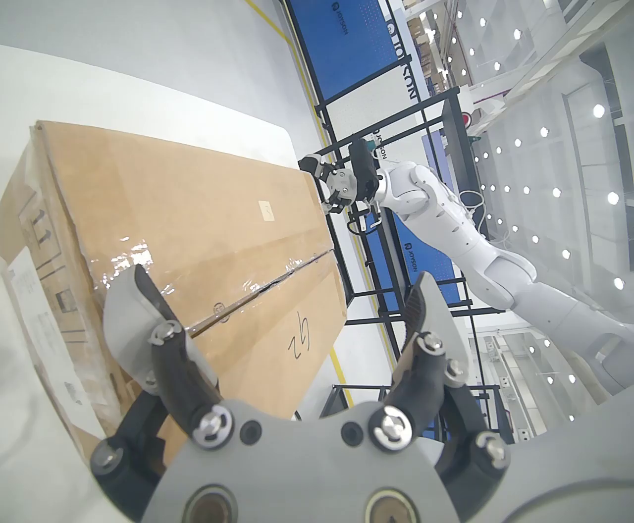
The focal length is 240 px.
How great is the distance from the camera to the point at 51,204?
0.10 metres

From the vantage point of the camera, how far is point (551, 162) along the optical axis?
3.39 meters

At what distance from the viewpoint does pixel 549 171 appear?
3449 millimetres

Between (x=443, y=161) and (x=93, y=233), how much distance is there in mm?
3108

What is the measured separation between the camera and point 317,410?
1604 mm

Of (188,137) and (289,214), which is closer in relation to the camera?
(289,214)

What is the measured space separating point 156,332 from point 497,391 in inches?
69.86

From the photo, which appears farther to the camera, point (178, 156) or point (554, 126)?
point (554, 126)

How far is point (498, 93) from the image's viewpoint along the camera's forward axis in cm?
341.0

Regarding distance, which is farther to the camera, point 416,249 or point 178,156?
point 416,249

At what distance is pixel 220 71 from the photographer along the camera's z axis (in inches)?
56.42

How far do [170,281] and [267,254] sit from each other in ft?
0.33

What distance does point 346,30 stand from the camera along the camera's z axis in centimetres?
240.6

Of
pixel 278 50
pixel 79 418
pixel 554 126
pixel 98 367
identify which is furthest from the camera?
pixel 554 126

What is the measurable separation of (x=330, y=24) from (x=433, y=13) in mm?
2141

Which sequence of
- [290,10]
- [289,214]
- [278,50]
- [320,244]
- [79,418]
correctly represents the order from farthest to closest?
[290,10]
[278,50]
[320,244]
[289,214]
[79,418]

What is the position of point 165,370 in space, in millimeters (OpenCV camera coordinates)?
(-44, 33, 74)

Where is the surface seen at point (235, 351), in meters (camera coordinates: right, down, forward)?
(-0.048, 0.061, 0.166)

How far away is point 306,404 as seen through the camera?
152.3 cm

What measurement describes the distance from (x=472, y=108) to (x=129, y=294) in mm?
5090

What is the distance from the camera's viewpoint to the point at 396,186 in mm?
501

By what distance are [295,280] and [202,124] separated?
0.33m

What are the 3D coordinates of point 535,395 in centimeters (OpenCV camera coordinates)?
(376.9, 210.9, 352.5)
